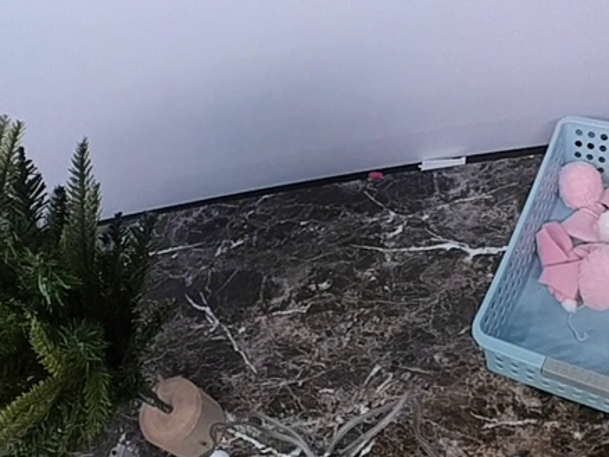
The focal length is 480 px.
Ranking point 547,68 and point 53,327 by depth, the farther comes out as point 547,68.
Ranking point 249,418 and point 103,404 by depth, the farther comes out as point 249,418.
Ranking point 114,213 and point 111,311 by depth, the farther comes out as point 114,213.
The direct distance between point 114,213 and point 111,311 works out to 0.558 metres.
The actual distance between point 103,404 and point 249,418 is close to 0.179 metres.
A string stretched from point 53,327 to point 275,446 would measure 0.258 metres.
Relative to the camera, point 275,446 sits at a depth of 0.430 metres.
